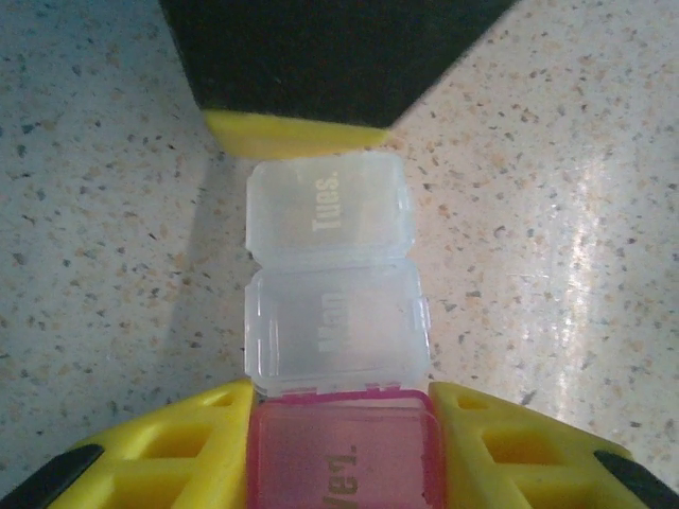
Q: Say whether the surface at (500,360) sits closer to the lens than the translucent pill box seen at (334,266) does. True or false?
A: False.
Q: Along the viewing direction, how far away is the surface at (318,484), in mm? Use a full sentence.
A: Measured from the camera, the surface at (318,484) is 77 millimetres away.
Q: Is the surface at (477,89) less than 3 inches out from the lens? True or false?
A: False.
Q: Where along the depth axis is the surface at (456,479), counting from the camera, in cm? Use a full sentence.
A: Looking through the camera, the surface at (456,479) is about 6.5 centimetres away.
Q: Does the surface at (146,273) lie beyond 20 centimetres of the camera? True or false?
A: False.
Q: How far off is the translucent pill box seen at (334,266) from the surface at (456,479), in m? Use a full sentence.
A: As the crow flies, the surface at (456,479) to the translucent pill box seen at (334,266) is 0.044 metres.
